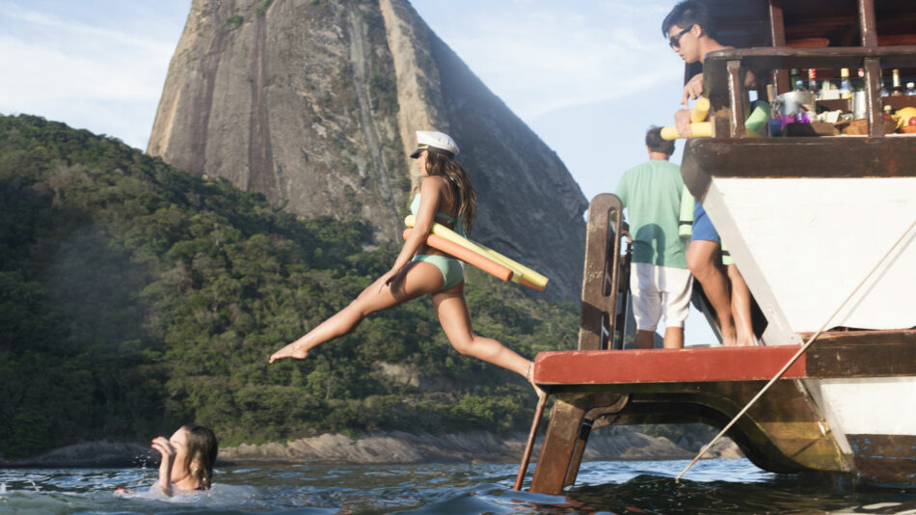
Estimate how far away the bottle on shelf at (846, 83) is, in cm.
594.5
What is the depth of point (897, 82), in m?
5.859
